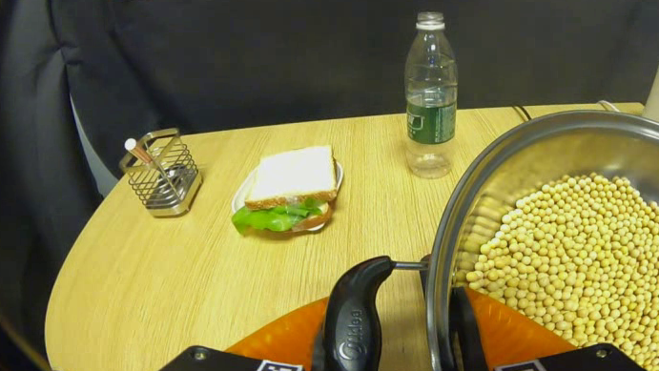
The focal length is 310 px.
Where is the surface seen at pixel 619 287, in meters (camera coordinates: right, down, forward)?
(0.183, 0.089, 0.123)

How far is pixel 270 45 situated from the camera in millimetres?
499

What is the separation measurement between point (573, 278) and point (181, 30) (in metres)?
0.685

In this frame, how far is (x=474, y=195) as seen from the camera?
5.55 inches

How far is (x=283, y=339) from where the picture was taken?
100 mm

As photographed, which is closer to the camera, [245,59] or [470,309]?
[470,309]

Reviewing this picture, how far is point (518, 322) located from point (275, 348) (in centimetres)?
9.0

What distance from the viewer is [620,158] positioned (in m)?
0.159

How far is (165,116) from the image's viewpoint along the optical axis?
0.661 metres

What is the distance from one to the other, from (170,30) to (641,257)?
76.0 cm

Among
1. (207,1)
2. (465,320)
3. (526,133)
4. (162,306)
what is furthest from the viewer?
(207,1)

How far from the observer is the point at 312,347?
0.094 meters

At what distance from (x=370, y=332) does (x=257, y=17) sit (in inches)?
21.24

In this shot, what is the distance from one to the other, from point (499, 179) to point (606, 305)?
126mm

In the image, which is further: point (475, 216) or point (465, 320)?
point (475, 216)

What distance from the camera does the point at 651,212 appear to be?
0.466 ft

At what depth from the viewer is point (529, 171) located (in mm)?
177

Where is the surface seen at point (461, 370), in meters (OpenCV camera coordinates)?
(0.037, 0.071, 0.076)

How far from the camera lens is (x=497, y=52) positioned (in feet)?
1.470

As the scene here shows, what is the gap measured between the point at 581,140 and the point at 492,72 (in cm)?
40.8

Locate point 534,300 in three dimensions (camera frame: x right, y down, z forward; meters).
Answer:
(0.118, 0.085, 0.143)

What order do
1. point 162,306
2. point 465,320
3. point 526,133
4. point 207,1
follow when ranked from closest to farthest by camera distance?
point 465,320 < point 526,133 < point 162,306 < point 207,1

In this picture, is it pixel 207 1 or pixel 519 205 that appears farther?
pixel 207 1
